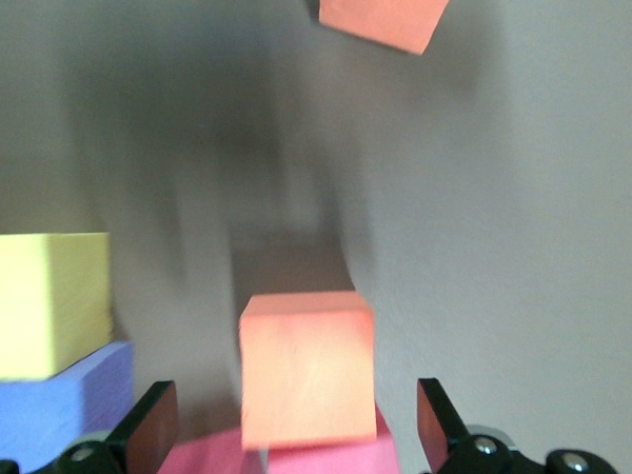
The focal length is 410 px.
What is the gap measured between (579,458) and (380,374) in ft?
0.518

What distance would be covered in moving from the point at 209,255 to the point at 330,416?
0.115 metres

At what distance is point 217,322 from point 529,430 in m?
0.205

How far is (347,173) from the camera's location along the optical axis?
24.3 cm

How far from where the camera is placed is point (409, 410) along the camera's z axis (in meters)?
0.247

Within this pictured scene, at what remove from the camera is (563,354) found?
0.251 metres

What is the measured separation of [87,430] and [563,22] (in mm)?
347

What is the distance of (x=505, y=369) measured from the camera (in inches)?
9.82

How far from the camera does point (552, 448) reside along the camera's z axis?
0.824ft

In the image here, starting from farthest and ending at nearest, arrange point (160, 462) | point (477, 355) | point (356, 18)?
point (477, 355), point (356, 18), point (160, 462)

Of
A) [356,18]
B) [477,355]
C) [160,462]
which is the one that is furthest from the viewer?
[477,355]

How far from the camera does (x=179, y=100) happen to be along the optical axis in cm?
23.9

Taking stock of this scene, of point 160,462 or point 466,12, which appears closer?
point 160,462

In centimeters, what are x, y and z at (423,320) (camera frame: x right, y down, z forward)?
(6.6, 5.1, 24.7)

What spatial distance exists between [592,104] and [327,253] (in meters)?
0.191

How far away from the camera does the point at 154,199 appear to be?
9.41 inches

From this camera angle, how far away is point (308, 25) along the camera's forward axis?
0.241 metres

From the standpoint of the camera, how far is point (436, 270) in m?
0.247

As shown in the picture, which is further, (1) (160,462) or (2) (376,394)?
(2) (376,394)

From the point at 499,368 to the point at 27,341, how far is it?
25.3 cm

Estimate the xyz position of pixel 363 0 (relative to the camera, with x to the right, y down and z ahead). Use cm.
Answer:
(2.5, -12.5, 21.3)

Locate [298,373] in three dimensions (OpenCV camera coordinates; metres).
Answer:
(-0.008, 0.060, 0.178)
